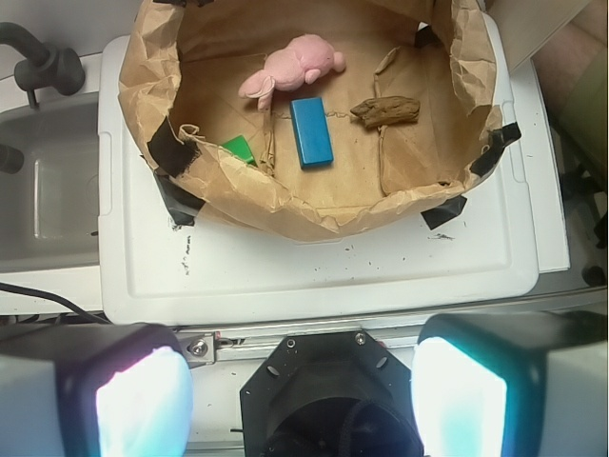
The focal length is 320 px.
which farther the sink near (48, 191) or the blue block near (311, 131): sink
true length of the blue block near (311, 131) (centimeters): 6.4
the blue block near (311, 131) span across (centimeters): 3.0
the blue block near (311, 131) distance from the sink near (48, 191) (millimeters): 308
